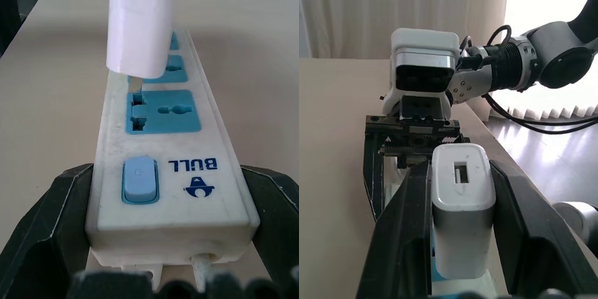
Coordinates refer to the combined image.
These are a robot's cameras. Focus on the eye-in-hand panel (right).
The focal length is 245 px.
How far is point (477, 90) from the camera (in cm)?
30.7
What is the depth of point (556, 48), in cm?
28.7
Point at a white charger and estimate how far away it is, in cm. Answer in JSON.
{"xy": [462, 206], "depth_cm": 8.0}
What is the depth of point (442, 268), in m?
0.102
